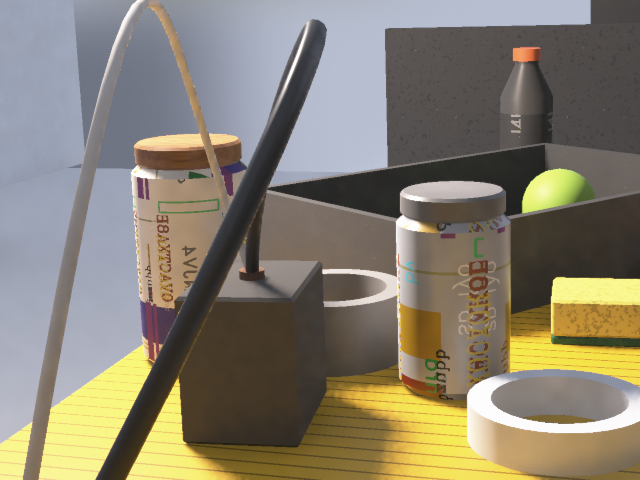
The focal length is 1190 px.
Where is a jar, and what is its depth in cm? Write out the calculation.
Position in the image: (452, 287)
Opposite edges: (453, 181), (453, 399)
Size in the image = 399 - 181 = 218 px
Actual size ≈ 13.6 cm
Distance = focal length × actual size / size in the image = 1190 × 13.6 / 218 = 74.2 cm
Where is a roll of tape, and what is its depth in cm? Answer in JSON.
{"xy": [553, 440], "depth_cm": 61.6}
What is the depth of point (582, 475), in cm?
61.9
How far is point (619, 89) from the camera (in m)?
1.515
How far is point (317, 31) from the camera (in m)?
0.400
